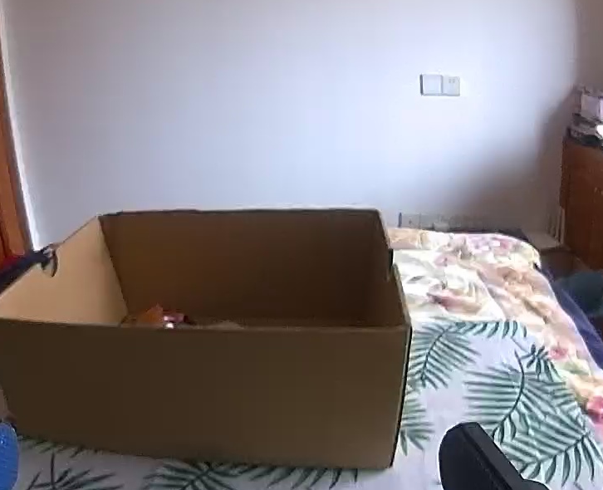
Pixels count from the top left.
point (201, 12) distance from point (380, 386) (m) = 2.01
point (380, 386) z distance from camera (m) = 0.31
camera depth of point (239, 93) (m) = 2.08
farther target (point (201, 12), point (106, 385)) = point (201, 12)
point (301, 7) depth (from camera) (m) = 1.93
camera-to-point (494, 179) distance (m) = 2.15
